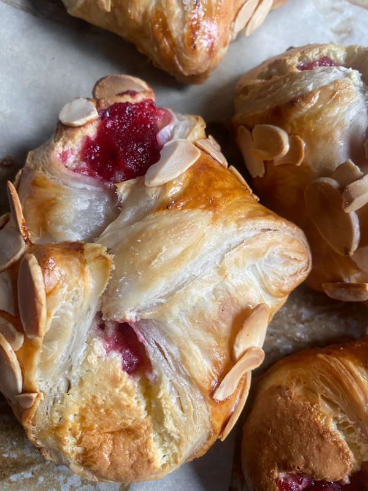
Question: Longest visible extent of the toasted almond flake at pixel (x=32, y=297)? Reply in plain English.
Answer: Roughly 2.0 cm.

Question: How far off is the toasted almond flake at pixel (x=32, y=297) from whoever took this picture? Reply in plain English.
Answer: About 15.4 cm from the camera.

